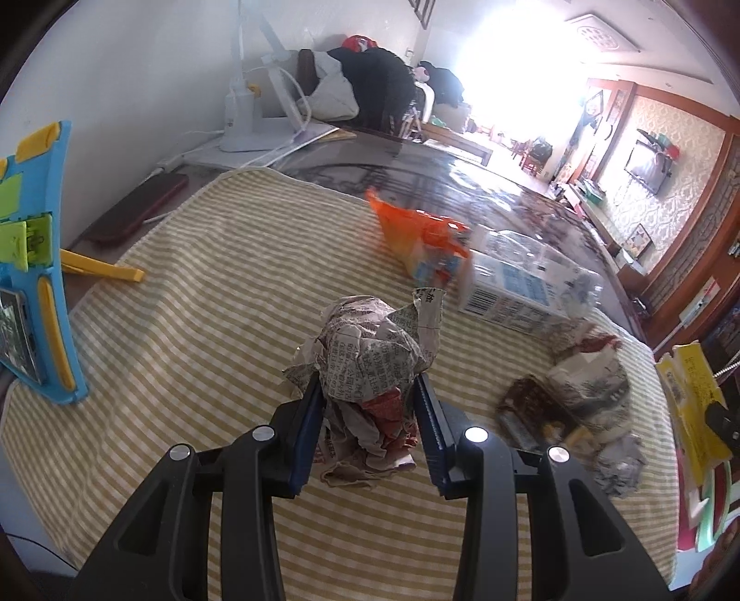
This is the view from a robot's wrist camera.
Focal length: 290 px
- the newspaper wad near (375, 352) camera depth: 0.09 m.
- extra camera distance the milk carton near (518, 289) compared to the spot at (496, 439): 0.16 m.
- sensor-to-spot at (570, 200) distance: 2.75 m.
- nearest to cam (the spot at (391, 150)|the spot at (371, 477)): The spot at (371, 477).
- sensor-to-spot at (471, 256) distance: 0.25 m.
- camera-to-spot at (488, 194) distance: 0.48 m.
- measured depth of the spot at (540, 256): 0.27 m.
